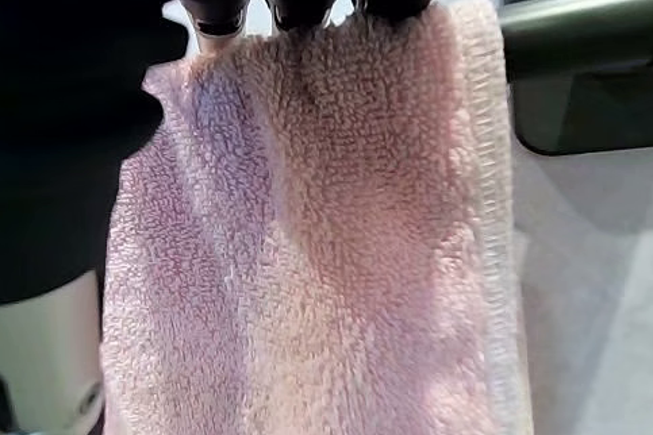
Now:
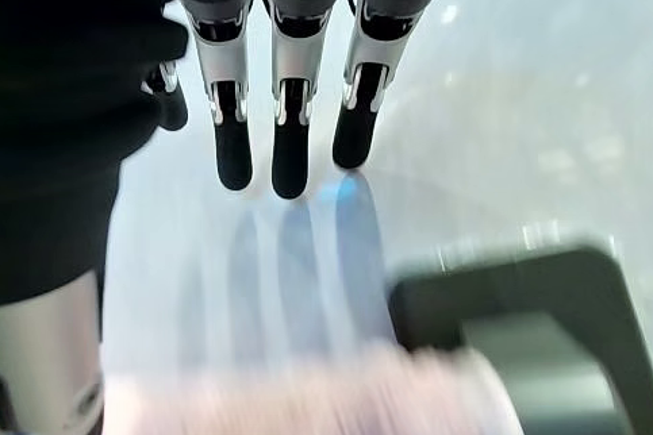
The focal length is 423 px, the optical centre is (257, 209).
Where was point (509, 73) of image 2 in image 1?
out of view
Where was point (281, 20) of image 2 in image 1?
on the gripper
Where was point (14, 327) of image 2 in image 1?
on the gripper
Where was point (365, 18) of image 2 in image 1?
on the gripper
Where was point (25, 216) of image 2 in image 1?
on the gripper
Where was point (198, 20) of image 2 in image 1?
on the gripper
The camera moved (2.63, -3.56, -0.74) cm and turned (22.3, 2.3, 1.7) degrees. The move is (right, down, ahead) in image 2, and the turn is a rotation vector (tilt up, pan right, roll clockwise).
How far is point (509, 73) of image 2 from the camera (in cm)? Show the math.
In image 1: out of view, so can't triangulate
Estimated depth ~ 17.1 cm
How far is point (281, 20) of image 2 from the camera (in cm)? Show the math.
In image 1: it moves with the camera, so can't triangulate
Estimated depth ~ 12.8 cm
